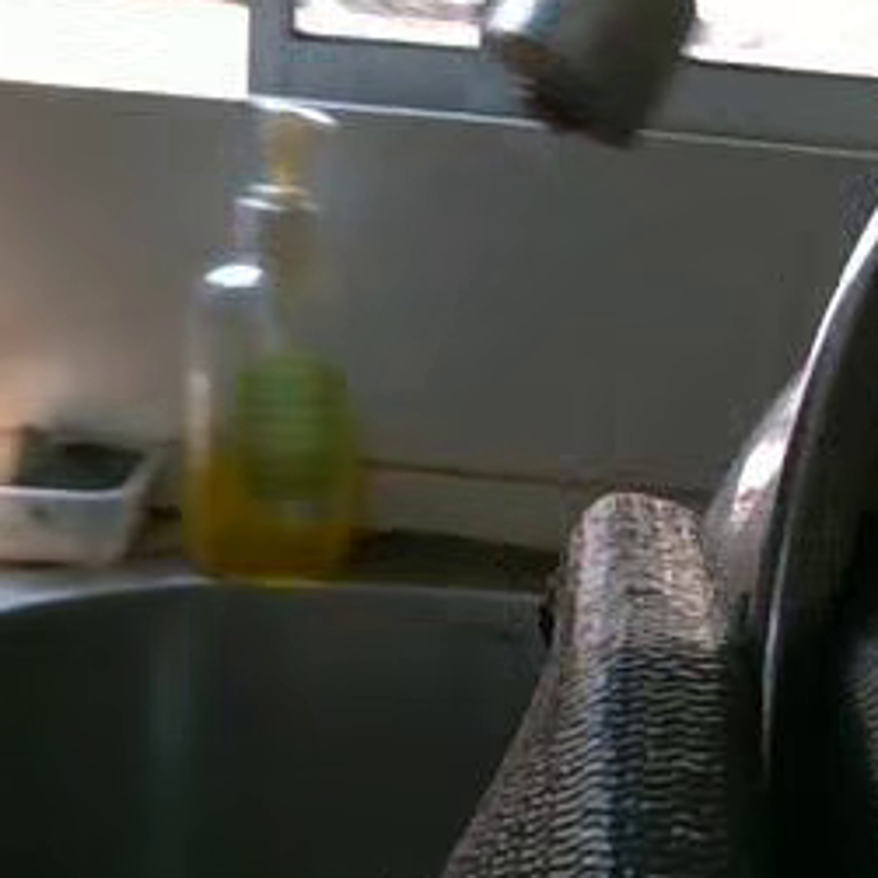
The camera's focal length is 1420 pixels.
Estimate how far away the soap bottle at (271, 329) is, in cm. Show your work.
Real size ≈ 18.6 cm
Endpoints: (271, 106), (271, 575)
Size in pixels = 575 − 106 = 469 px
Depth = focal length × real size / size in pixels = 1420 × 18.6 / 469 = 56.3 cm
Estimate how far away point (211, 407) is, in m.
0.560
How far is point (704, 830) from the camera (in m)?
0.063
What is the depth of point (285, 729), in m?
0.571
